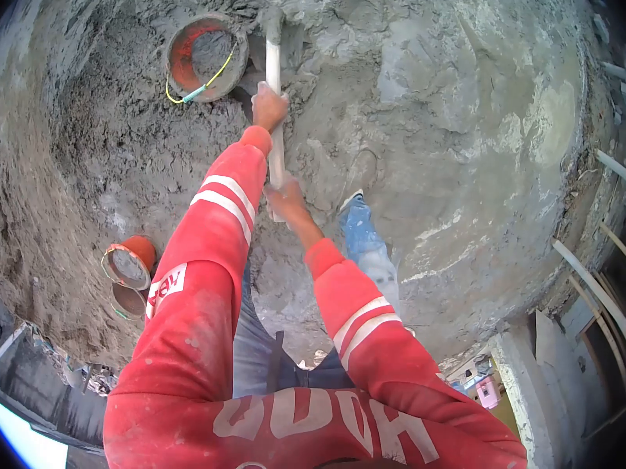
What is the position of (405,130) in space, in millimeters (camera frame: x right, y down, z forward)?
(375, -412, 849)

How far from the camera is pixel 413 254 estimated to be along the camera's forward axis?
117.0 centimetres

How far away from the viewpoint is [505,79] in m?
0.653

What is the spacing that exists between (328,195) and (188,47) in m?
0.789

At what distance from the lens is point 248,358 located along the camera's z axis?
520 mm

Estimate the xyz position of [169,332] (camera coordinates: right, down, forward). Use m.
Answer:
(-0.131, 0.093, 0.180)

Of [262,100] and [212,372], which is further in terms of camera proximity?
[262,100]

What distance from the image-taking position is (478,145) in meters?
0.856

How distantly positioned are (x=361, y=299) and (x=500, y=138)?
111.0 centimetres

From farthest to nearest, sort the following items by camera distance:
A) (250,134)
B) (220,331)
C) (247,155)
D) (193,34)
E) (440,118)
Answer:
1. (440,118)
2. (193,34)
3. (250,134)
4. (247,155)
5. (220,331)

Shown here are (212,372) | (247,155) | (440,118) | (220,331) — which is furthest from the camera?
(440,118)

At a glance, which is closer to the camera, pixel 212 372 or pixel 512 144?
pixel 212 372

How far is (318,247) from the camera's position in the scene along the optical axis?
1.334 feet

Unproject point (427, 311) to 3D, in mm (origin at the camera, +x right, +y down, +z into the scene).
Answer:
(745, 510, 1386)

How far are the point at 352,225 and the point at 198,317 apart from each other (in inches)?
24.64

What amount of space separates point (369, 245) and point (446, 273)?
0.881 metres

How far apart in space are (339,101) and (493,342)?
2353 mm

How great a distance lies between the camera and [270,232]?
1059mm

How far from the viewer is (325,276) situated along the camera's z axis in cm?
38.0

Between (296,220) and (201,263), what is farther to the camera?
(296,220)

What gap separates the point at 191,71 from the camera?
2.070 ft

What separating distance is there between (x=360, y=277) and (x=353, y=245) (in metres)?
0.356

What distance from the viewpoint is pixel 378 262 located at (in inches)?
22.87
